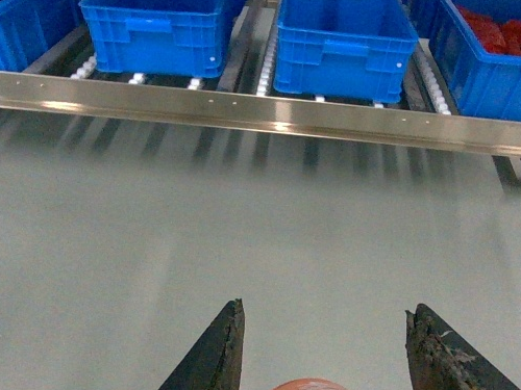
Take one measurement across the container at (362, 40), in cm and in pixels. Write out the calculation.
True size ≈ 31.1 cm
Opposite edges: (278, 32), (415, 45)
Apparent size = √((415 - 278)² + (45 - 32)²) = 138 px
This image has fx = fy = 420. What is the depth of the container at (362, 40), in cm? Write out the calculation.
Depth = focal length × true size / apparent size = 420 × 31.1 / 138 = 94.7 cm
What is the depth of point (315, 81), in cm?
102.2
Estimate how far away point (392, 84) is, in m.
1.01
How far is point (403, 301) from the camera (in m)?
1.06
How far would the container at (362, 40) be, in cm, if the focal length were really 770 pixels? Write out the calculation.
Depth = focal length × true size / apparent size = 770 × 31.1 / 138 = 173.5 cm
